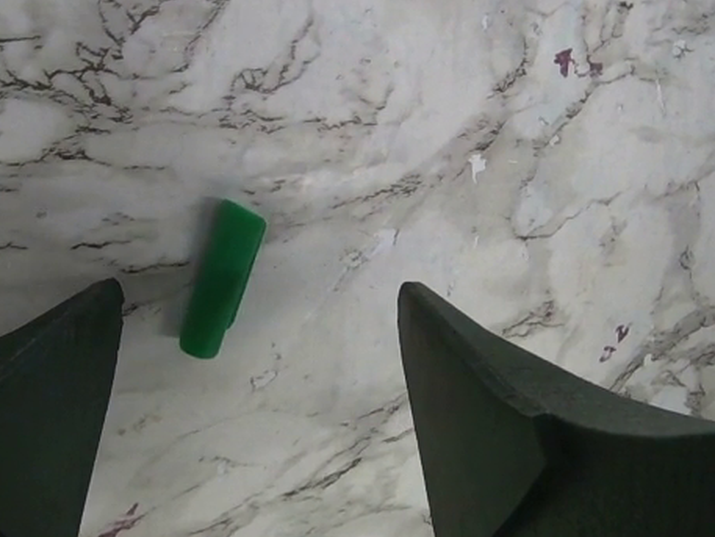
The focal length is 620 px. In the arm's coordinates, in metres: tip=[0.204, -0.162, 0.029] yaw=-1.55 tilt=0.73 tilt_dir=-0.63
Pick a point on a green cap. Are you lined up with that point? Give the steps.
Green cap: at (224, 277)
Spot straight below the gripper: (240, 280)
Gap right in the picture ≈ -0.004 m
Gap up in the picture ≈ 0.001 m
Picture right, in the arm's axes = (cos(yaw), sin(yaw)) = (cos(-1.55), sin(-1.55)) = (0.021, -1.000)
Picture up, in the arm's axes = (-sin(yaw), cos(yaw)) = (1.000, 0.021)
Move = gap right × picture right + gap up × picture up = -0.004 × (0.021, -1.000) + 0.001 × (1.000, 0.021) = (0.001, 0.004) m
Goal = tip + move = (0.204, -0.162) + (0.001, 0.004) = (0.205, -0.158) m
Distance to move = √(0.001² + 0.004²) = 0.004 m
Lined up (within 0.02 m)? 0.004 < 0.02, so yes
